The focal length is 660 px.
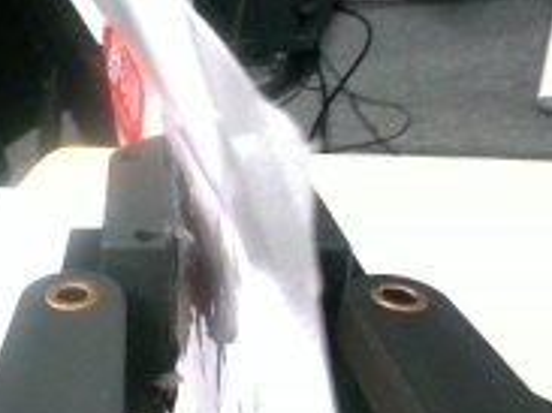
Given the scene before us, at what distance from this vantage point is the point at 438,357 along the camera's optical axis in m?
0.068

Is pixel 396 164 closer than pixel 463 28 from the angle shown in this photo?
Yes

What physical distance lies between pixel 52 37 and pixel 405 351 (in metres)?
1.406

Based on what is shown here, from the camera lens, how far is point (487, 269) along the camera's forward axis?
356mm

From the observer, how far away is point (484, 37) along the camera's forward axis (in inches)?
65.91

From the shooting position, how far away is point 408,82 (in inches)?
63.44

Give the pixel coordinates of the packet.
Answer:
[215,146]

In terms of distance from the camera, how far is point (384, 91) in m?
1.607

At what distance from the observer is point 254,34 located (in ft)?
5.400

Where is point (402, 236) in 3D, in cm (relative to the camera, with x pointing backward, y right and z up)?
(-38.3, 6.6, -1.6)

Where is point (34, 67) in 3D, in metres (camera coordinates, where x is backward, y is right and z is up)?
(-1.361, -0.526, 0.305)

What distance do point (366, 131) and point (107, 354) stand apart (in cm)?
147.5

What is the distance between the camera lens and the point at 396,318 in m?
0.074

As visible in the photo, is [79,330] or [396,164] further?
[396,164]

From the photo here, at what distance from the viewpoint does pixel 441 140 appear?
143.7 centimetres

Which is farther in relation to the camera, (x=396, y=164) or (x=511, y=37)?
(x=511, y=37)

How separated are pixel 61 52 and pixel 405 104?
0.778 metres

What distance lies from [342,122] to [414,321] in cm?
150.5
